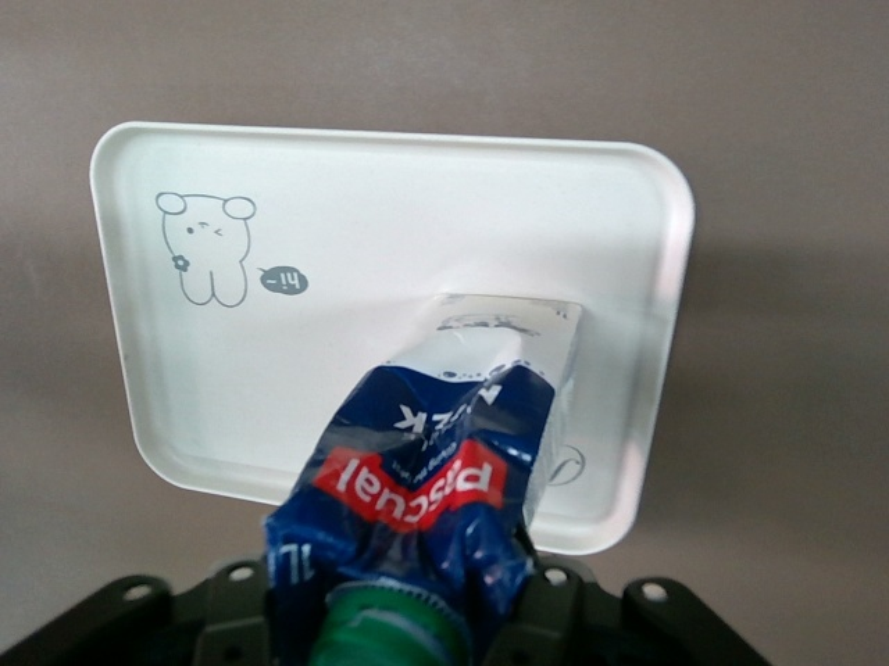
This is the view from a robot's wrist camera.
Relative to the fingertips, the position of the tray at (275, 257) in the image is higher.
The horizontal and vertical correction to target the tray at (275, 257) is 8 centimetres to the left and 9 centimetres up.
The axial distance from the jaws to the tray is 14 centimetres.
